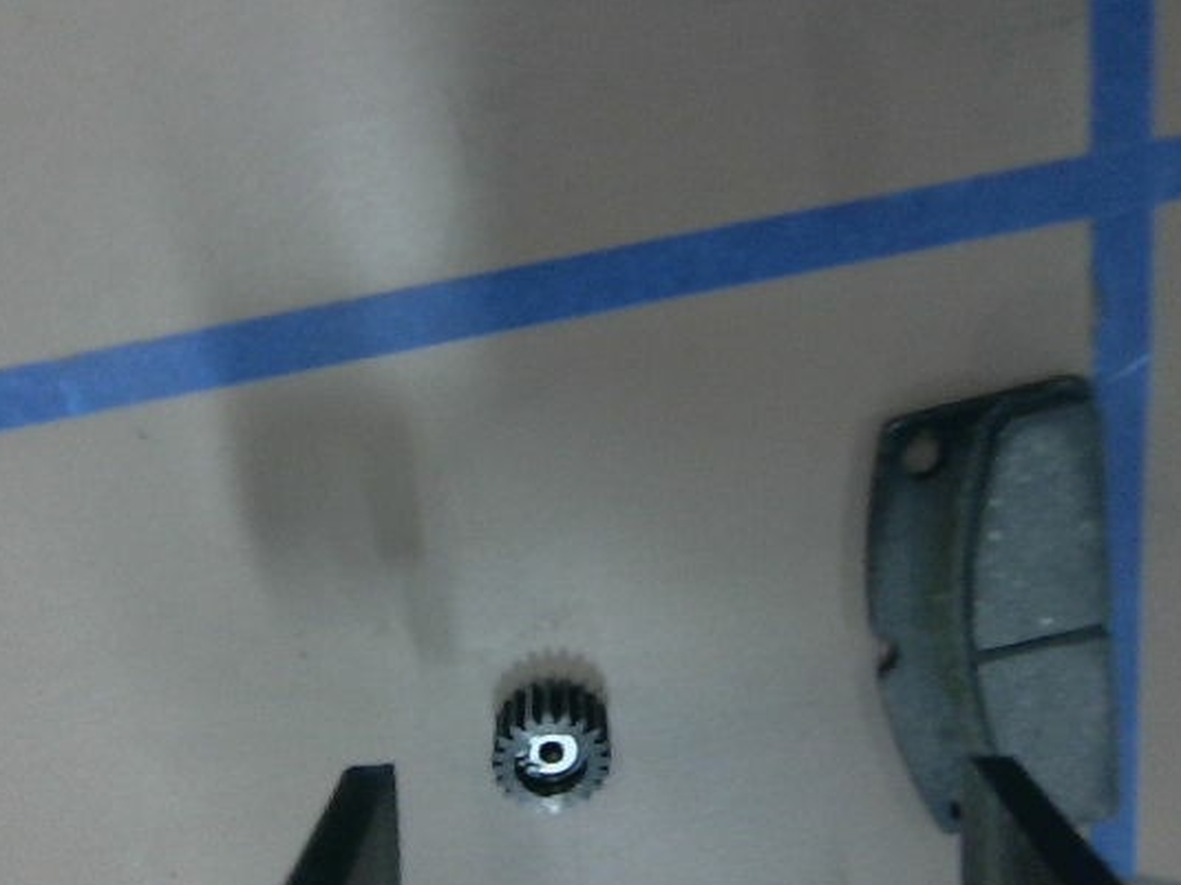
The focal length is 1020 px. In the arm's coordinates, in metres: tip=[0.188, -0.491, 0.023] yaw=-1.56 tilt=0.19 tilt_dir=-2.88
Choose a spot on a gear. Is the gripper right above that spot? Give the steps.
Gear: at (552, 724)
Going straight down, the gripper lands at: (654, 682)
Gap right in the image ≈ -0.019 m
Gap up in the image ≈ -0.003 m
Image right, in the arm's axes = (cos(yaw), sin(yaw)) = (cos(-1.56), sin(-1.56)) = (0.011, -1.000)
Image up, in the arm's axes = (-sin(yaw), cos(yaw)) = (1.000, 0.011)
Move = gap right × image right + gap up × image up = -0.019 × (0.011, -1.000) + (-0.003) × (1.000, 0.011) = (-0.003, 0.019) m
Target = tip + move = (0.188, -0.491) + (-0.003, 0.019) = (0.185, -0.472) m
Length of the move = √((-0.003)² + 0.019²) = 0.019 m
Lined up (within 0.02 m)? 0.019 < 0.02, so yes
